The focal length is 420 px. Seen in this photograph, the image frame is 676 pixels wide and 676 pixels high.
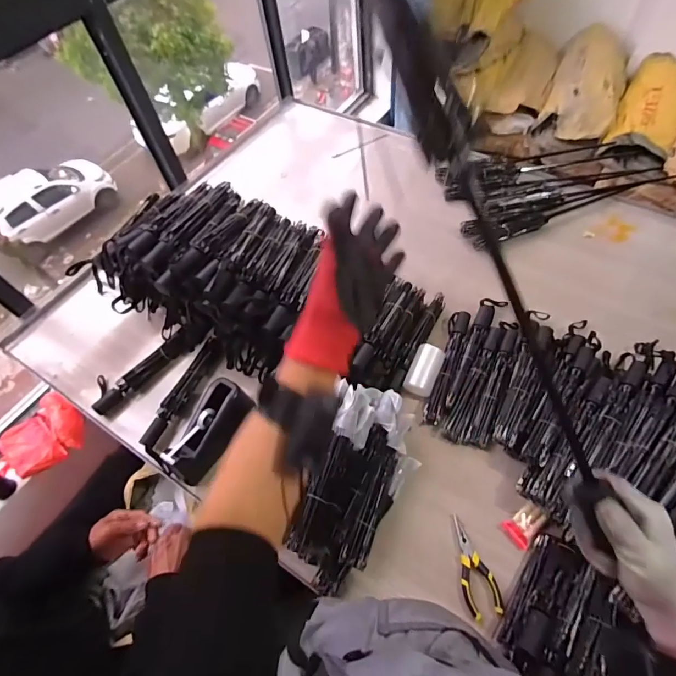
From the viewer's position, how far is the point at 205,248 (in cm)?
83.8

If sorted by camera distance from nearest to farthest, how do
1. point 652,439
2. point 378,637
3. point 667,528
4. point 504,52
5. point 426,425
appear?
1. point 667,528
2. point 378,637
3. point 652,439
4. point 426,425
5. point 504,52

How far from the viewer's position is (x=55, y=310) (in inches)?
44.41

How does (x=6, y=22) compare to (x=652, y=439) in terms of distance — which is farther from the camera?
(x=6, y=22)

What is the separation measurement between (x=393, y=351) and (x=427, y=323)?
116mm

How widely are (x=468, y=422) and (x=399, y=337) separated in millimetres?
228

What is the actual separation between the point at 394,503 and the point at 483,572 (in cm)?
18.6

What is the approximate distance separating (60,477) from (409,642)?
4.291ft

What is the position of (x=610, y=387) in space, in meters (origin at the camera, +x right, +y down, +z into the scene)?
(0.521, 0.094, 0.775)

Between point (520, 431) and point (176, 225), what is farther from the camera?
point (176, 225)

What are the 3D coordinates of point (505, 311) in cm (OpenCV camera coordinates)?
(39.3, -6.2, 95.8)

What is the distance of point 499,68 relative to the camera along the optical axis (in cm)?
209.0

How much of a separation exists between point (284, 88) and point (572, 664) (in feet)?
6.34

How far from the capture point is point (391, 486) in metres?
0.77

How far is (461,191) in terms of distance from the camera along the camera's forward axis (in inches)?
45.76

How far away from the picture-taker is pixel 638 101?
186.4 centimetres

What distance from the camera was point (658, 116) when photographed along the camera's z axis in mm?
1769

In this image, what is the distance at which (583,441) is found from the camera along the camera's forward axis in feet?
2.38

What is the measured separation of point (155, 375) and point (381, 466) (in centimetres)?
56.4

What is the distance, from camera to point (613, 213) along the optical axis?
112.3cm

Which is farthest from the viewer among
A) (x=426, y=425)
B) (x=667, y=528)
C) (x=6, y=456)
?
(x=6, y=456)

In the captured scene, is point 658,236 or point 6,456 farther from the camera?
point 6,456

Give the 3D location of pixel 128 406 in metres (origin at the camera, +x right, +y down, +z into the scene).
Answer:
(-0.475, 0.157, 0.966)
